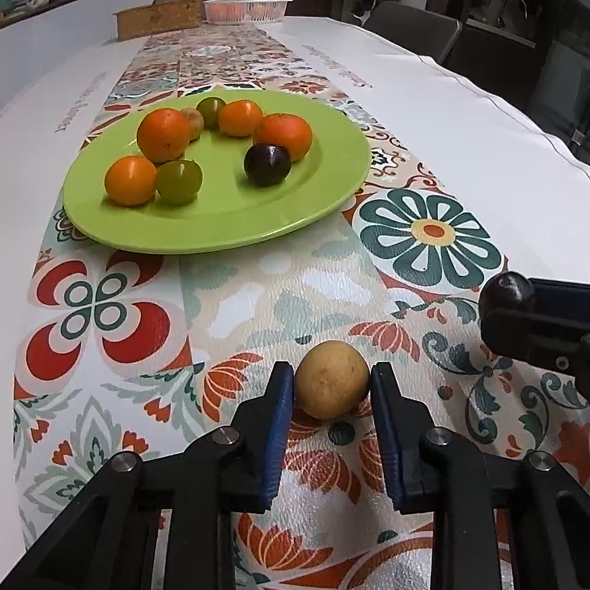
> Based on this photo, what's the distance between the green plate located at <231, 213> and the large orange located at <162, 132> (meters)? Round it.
It comes to 0.09 m.
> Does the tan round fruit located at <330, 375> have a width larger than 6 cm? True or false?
false
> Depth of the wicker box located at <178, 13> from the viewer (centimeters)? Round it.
Somewhere near 67 cm.
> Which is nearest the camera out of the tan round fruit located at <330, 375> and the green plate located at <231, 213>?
The tan round fruit is nearer.
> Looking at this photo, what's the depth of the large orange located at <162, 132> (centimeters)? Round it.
Approximately 20 cm.
